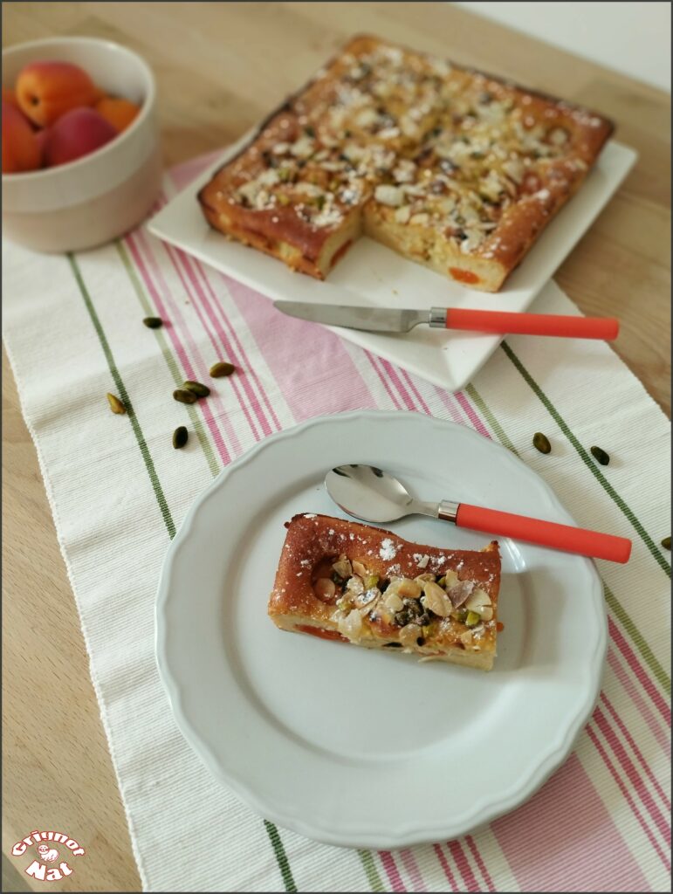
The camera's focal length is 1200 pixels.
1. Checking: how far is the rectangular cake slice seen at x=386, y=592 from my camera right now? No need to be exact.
581 mm.
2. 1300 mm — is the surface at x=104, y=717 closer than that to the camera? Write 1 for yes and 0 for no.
1
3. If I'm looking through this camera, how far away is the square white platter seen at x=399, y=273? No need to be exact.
738 mm.
